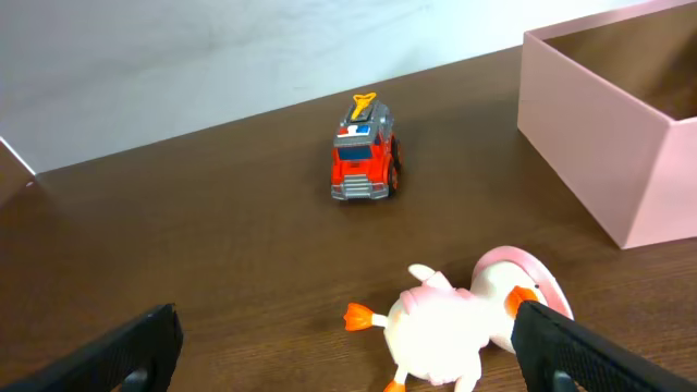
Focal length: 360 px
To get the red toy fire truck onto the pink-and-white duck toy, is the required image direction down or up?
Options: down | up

down

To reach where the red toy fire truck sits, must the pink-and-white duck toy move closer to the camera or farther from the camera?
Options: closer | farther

farther

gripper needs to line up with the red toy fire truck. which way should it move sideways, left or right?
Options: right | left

right

